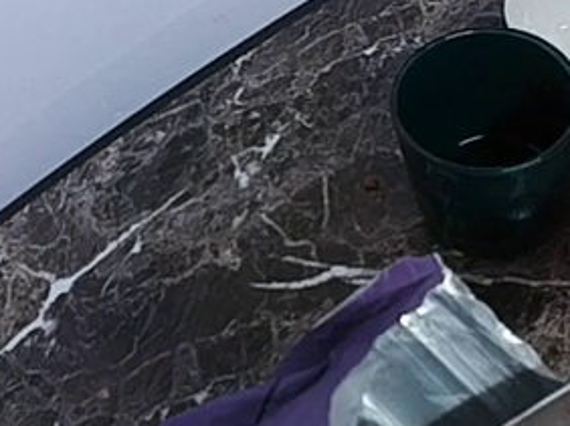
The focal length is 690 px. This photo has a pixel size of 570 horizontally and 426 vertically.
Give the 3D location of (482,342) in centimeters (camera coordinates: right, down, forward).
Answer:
(4.3, 2.8, 14.5)

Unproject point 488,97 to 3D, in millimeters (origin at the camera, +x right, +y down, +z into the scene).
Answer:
(105, -60, 347)

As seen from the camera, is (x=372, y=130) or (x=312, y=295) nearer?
(x=312, y=295)

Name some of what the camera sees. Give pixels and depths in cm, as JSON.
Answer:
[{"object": "dark green cup", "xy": [488, 130], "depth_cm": 36.4}]

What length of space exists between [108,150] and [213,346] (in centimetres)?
18.1

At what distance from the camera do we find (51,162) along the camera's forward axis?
49.8 cm

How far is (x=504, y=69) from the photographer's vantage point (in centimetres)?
33.1

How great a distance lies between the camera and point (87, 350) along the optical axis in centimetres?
39.0

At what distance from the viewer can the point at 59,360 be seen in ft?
1.288

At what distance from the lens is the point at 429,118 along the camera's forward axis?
34.0 cm

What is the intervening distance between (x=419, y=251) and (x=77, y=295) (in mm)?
208

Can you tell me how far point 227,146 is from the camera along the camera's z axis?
446 millimetres

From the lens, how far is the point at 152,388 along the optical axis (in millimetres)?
364

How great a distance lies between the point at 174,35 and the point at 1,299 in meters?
0.222

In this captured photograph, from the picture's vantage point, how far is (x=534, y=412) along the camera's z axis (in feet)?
0.466

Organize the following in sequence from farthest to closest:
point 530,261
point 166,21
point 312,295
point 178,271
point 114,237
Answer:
point 166,21, point 114,237, point 178,271, point 312,295, point 530,261

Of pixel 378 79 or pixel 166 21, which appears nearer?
pixel 378 79

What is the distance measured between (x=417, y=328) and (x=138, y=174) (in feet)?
1.112
